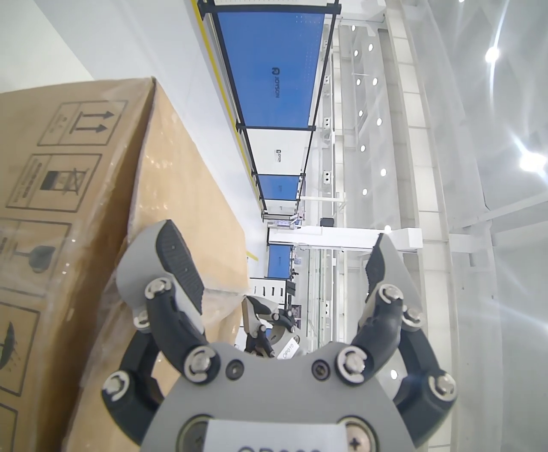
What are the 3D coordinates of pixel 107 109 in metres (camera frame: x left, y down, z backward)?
(0.098, -0.067, -0.111)

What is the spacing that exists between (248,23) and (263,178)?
268.4cm

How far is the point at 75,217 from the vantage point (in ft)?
0.290

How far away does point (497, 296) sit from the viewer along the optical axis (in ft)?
11.344

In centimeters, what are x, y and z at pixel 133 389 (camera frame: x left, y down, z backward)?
(4.6, 5.2, -6.1)

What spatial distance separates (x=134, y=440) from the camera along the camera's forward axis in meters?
0.055

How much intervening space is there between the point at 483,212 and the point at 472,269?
1228 mm

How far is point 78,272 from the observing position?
82mm

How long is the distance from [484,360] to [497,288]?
1397 mm

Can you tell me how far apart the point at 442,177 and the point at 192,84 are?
571.6cm

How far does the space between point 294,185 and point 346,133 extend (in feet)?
13.110

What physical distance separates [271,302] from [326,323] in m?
7.490

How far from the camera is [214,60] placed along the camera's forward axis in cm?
192.8

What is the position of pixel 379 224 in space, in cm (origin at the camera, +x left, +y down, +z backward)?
(-300.2, -4.4, -599.4)

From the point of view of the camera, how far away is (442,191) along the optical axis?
480.0cm

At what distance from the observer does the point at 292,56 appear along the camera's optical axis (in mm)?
1943

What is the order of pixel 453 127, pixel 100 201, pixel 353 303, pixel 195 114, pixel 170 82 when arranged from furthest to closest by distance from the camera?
pixel 353 303 → pixel 453 127 → pixel 195 114 → pixel 170 82 → pixel 100 201

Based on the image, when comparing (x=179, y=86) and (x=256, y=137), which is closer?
(x=179, y=86)

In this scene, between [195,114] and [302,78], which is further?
[302,78]

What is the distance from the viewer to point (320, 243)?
18.167 feet

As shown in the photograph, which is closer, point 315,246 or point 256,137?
point 256,137

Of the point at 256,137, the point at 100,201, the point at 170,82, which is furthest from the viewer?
the point at 256,137

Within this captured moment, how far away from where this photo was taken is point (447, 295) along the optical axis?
14.604 ft
